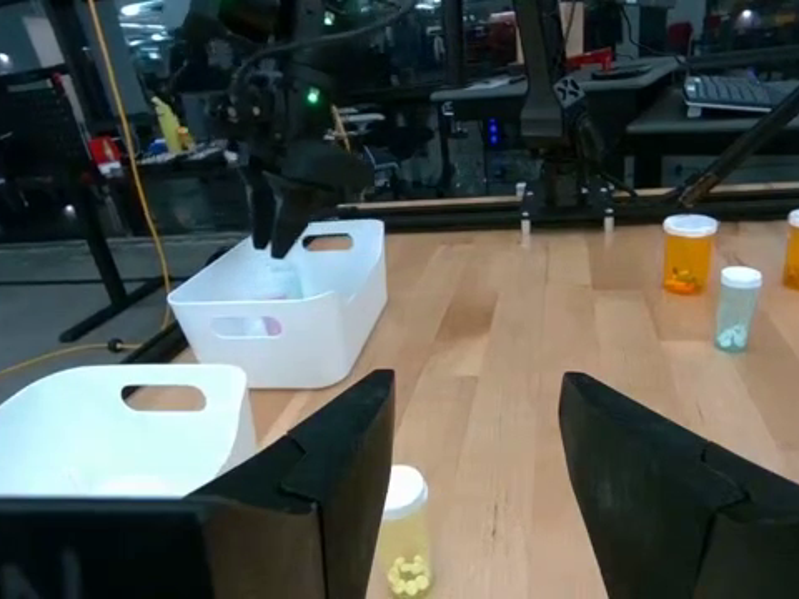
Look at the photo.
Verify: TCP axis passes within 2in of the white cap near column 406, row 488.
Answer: no
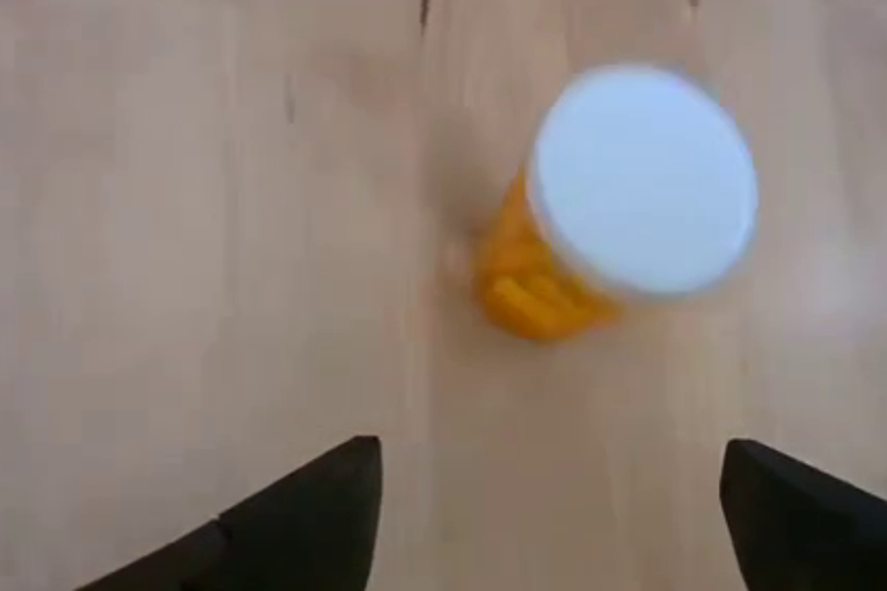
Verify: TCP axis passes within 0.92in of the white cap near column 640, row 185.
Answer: no
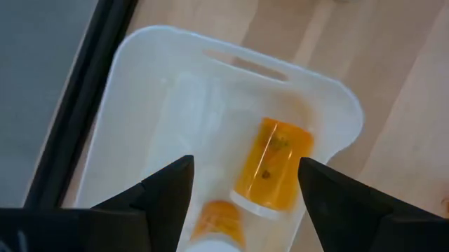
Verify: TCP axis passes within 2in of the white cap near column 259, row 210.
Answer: no
